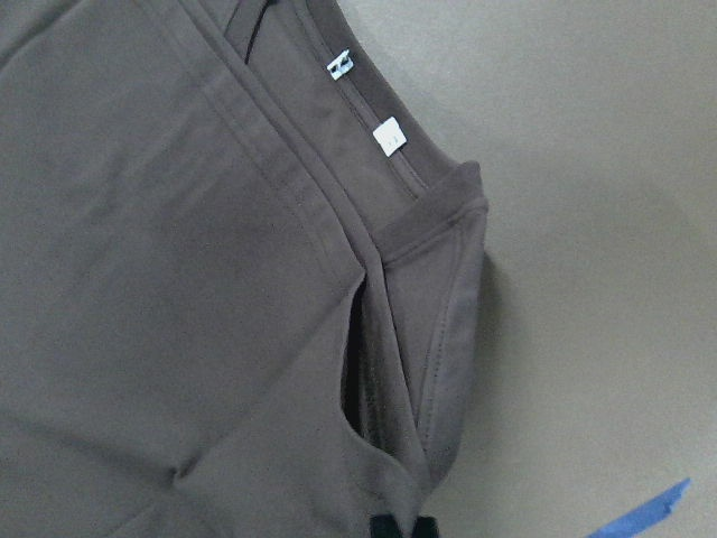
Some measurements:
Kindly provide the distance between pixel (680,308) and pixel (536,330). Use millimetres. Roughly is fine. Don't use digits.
Sixty-five millimetres.

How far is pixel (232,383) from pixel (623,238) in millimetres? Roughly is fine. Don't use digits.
Two hundred four millimetres.

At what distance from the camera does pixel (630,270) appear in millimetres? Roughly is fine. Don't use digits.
Two hundred forty-four millimetres.

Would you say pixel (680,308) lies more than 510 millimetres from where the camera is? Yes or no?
No.

